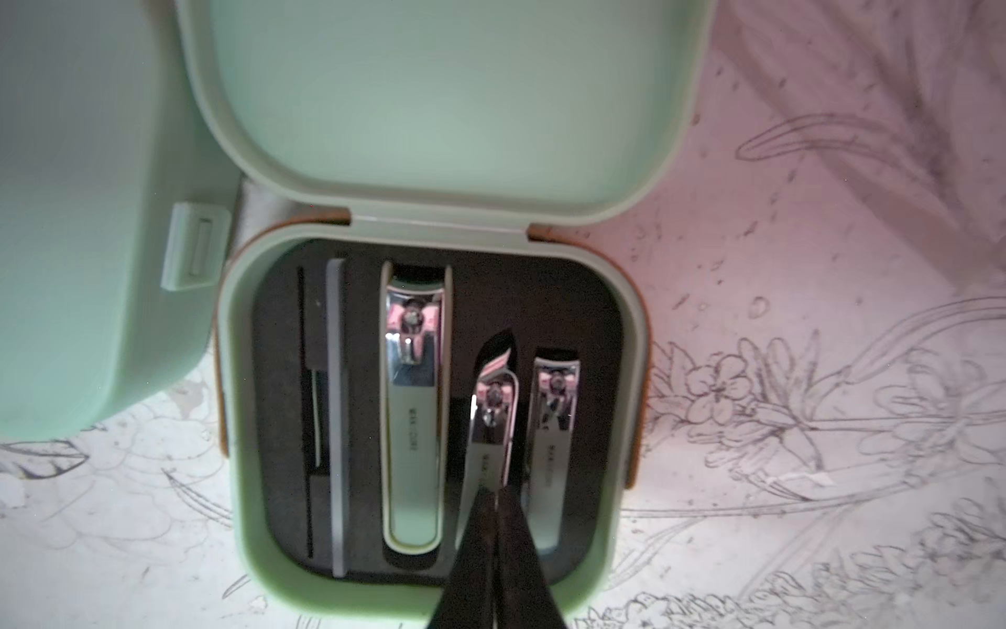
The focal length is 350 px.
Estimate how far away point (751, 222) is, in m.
0.103
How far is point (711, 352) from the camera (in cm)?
11.0
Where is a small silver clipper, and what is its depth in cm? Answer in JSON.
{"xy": [494, 396], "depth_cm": 9.5}
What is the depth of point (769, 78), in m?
0.096
